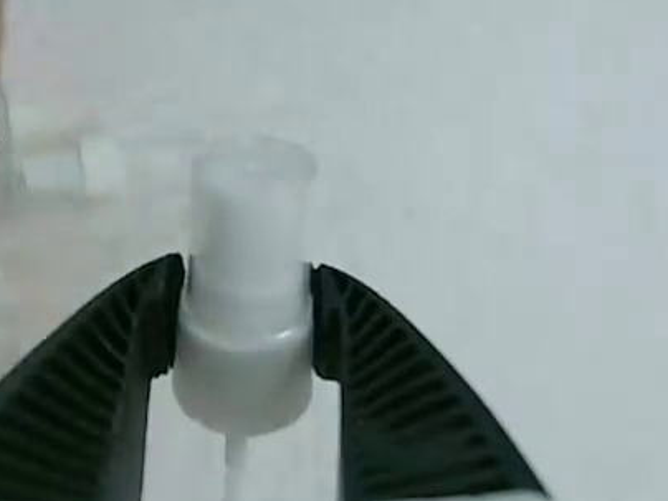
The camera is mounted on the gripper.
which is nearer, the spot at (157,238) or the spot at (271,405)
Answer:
The spot at (271,405).
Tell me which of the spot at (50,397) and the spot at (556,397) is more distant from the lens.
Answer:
The spot at (556,397).
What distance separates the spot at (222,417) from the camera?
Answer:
0.133 meters.
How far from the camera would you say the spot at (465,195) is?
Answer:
0.320 meters.
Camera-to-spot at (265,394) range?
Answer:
0.132 meters.
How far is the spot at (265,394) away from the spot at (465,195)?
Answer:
0.206 meters.
